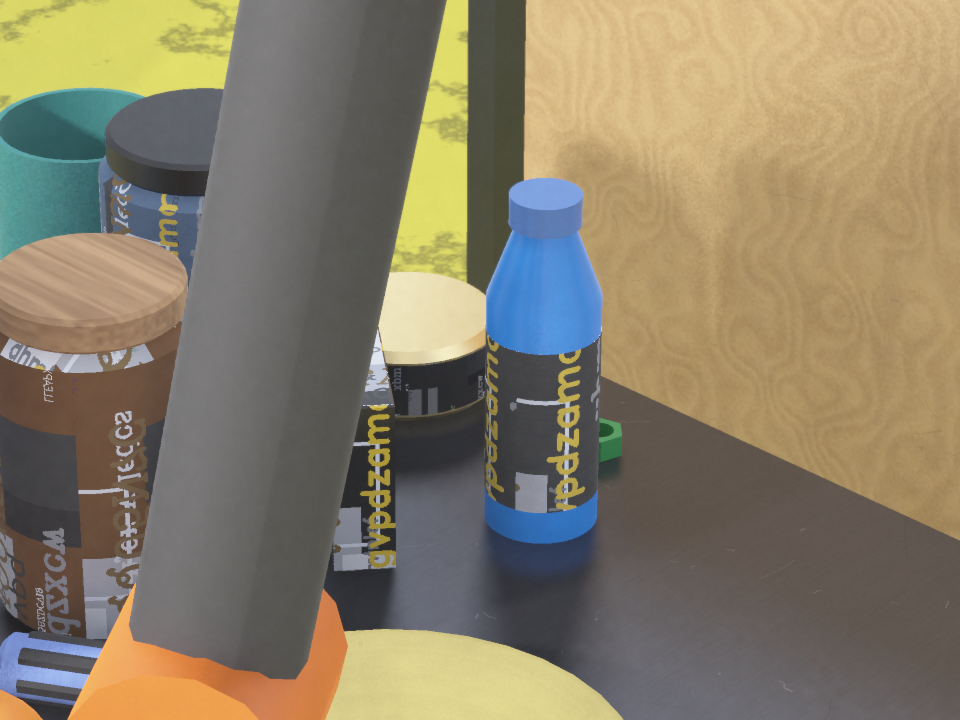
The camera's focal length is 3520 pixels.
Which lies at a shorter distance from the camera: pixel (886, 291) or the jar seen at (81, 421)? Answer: the jar seen at (81, 421)
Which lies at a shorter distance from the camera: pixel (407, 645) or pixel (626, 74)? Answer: pixel (407, 645)
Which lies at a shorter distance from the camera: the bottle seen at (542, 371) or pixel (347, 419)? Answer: pixel (347, 419)
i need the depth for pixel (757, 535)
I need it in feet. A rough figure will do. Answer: around 5 feet
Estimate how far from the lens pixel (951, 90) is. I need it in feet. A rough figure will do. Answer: around 6 feet
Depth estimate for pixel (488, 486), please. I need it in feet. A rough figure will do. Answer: around 5 feet
